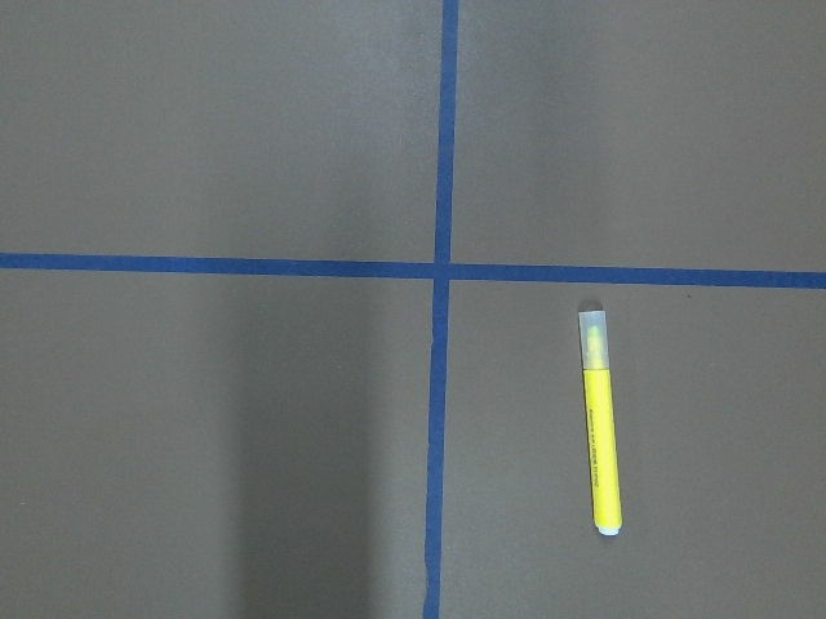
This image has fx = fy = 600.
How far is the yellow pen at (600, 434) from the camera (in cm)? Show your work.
Real size ≈ 13.3 cm
Edges: (591, 311), (609, 534)
Apparent size = √((609 - 591)² + (534 - 311)²) = 224 px
Depth = focal length × real size / apparent size = 600 × 13.3 / 224 = 35.6 cm
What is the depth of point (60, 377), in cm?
38.5
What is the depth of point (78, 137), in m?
0.391
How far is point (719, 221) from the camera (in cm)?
37.0
